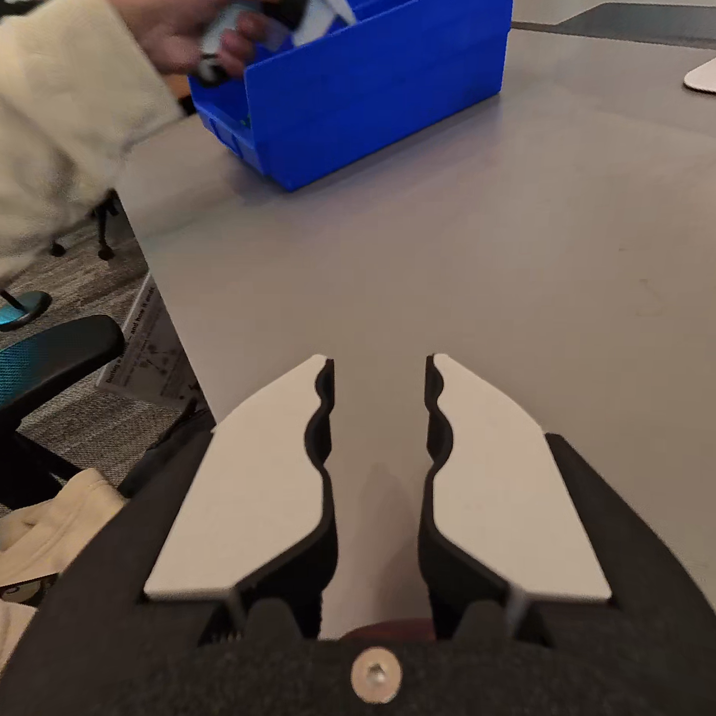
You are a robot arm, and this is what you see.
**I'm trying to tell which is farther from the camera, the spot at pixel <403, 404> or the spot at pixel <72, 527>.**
spot at pixel <72, 527>

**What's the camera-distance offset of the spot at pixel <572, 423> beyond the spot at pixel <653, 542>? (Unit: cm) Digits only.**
12

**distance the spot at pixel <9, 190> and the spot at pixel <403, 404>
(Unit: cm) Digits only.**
35

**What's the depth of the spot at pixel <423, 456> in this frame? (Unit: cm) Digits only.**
19

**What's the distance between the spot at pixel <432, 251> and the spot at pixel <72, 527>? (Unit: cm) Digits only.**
33

